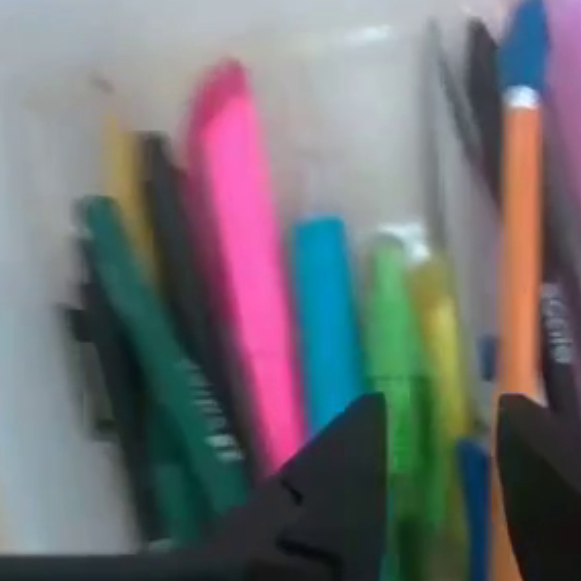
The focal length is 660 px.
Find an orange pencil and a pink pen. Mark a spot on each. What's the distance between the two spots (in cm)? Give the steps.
Orange pencil: at (524, 54), depth ≈ 14.3 cm
Pink pen: at (229, 196), depth ≈ 13.5 cm
Offset in the image plane ≈ 7.0 cm
Depth offset = 14.3 − 13.5 = 0.8 cm
Straight-line distance = √(offset in the image plane² + depth offset²) = √(7.0² + 0.8²) = 7.0 cm
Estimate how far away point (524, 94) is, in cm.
14.1
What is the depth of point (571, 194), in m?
0.144
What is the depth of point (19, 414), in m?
0.143
